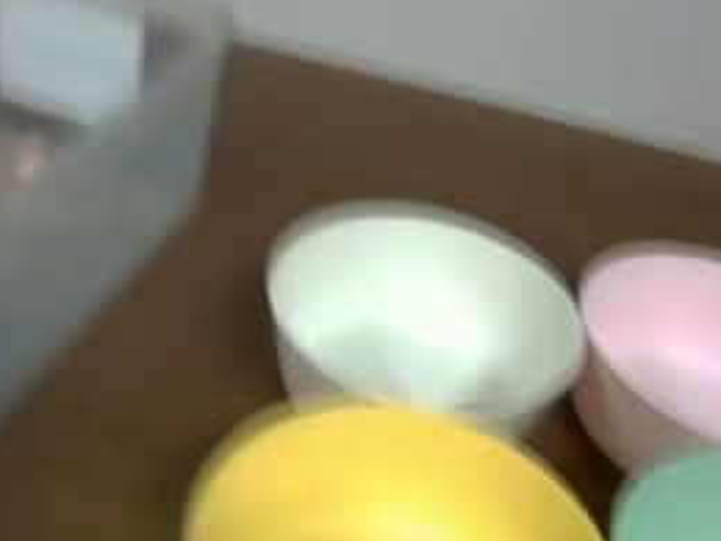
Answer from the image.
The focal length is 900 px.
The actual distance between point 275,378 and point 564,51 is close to 34cm.
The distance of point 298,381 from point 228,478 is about 7cm.
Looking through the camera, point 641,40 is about 58cm away.
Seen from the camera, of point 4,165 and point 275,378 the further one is point 4,165.
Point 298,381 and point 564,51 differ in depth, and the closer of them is point 298,381.
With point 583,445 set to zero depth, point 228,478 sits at -10cm.
